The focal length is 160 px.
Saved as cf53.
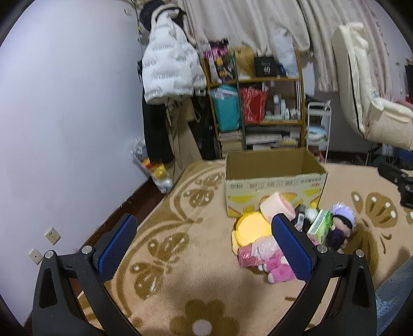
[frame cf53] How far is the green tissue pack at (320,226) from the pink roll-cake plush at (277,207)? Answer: About 10.5 centimeters
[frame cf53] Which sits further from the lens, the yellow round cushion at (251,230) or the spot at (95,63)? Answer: The spot at (95,63)
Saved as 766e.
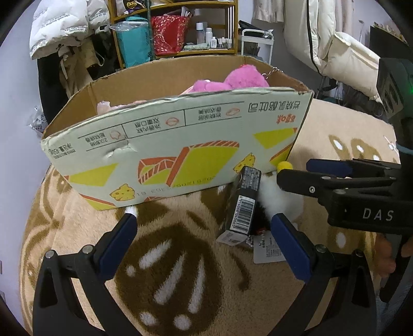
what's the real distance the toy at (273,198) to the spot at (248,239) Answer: About 5.0 centimeters
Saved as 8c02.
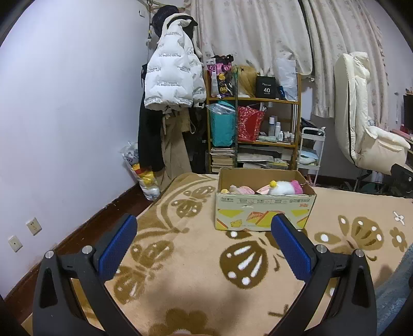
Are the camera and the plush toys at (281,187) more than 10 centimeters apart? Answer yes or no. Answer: Yes
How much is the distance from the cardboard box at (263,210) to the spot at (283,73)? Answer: About 104.8 centimeters
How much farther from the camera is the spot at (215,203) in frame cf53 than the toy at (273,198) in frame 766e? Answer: 32.0 centimeters
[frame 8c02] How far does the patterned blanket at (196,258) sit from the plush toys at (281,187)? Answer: About 24.5 centimeters
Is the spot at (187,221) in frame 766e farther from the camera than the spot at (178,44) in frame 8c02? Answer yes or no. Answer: No
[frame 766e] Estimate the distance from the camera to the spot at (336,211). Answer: About 6.4 centimeters
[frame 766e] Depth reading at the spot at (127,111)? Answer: About 8.2 centimeters
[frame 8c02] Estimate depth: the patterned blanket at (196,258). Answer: About 31.0 centimeters
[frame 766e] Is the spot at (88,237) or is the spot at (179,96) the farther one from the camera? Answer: The spot at (88,237)
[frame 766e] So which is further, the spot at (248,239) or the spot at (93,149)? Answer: The spot at (248,239)
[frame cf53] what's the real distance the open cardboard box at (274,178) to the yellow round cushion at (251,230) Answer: About 11.5 centimeters
